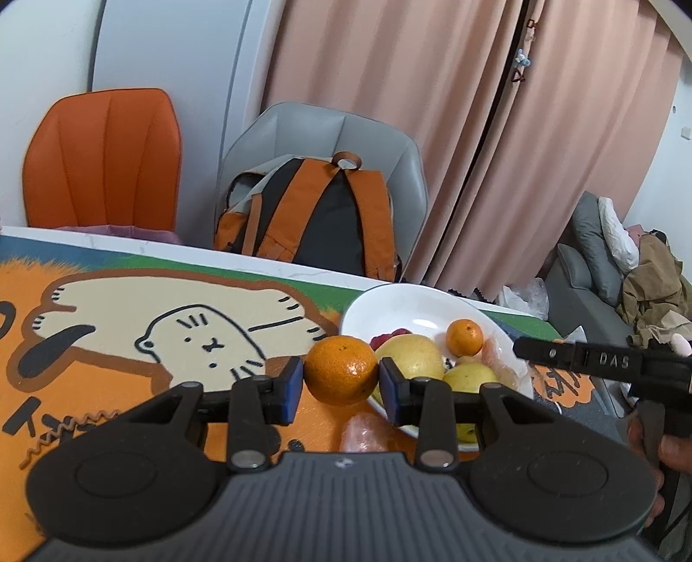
What distance separates the cat-print mat at [129, 328] from the camera? Answer in mm.
=> 258 mm
camera to the orange-black backpack at [311, 225] distance pls
Answer in mm.
=> 603 mm
Report the point-to-point distance between the cat-print mat at [129, 328] and the white bowl at [415, 304]. Answer in mm.
=> 305 mm
Could you estimate how far the white bowl at [415, 304] is from the camera? Answer in mm.
=> 360 mm
